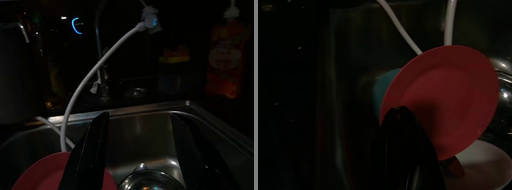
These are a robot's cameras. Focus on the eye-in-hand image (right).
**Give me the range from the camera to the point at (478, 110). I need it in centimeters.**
26.0cm

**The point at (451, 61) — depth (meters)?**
0.214m

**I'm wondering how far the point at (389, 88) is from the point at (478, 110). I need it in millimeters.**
163mm

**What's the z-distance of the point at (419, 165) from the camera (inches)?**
2.6in

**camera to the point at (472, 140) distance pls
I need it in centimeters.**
26.3cm

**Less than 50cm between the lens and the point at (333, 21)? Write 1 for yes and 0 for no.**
1

